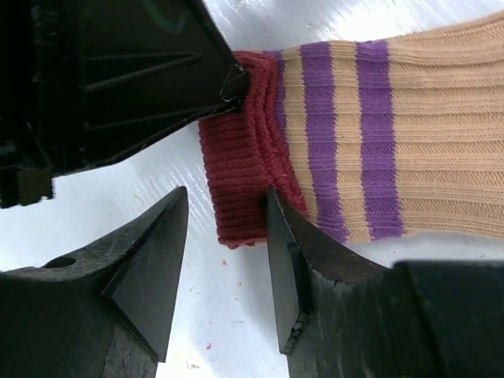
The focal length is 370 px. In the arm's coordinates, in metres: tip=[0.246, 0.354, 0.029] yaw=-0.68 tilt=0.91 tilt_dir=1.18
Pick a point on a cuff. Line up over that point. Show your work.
Cuff: pixel (236, 182)
Going straight down, the gripper lands at: (232, 195)
Gap right in the picture ≈ 0.002 m
Gap up in the picture ≈ 0.005 m
Picture right, in the arm's axes = (cos(yaw), sin(yaw)) = (cos(-0.68), sin(-0.68)) = (0.778, -0.629)
Picture up, in the arm's axes = (-sin(yaw), cos(yaw)) = (0.629, 0.778)
Move = gap right × picture right + gap up × picture up = 0.002 × (0.778, -0.629) + 0.005 × (0.629, 0.778) = (0.005, 0.003) m
Goal = tip + move = (0.246, 0.354) + (0.005, 0.003) = (0.251, 0.357) m
Length of the move = √(0.005² + 0.003²) = 0.006 m
Lined up before the move (within 0.02 m)? 0.006 < 0.02, so yes
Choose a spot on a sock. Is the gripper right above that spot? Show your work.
Sock: pixel (455, 135)
Going straight down, the gripper lands at: (232, 195)
Gap right in the picture ≈ 0.085 m
Gap up in the picture ≈ 0.025 m
Picture right, in the arm's axes = (cos(yaw), sin(yaw)) = (cos(-0.68), sin(-0.68)) = (0.778, -0.629)
Picture up, in the arm's axes = (-sin(yaw), cos(yaw)) = (0.629, 0.778)
Move = gap right × picture right + gap up × picture up = 0.085 × (0.778, -0.629) + 0.025 × (0.629, 0.778) = (0.082, -0.034) m
Goal = tip + move = (0.246, 0.354) + (0.082, -0.034) = (0.328, 0.320) m
Length of the move = √(0.082² + (-0.034)²) = 0.089 m
Lined up (within 0.02 m)? 0.089 ≥ 0.02, so no
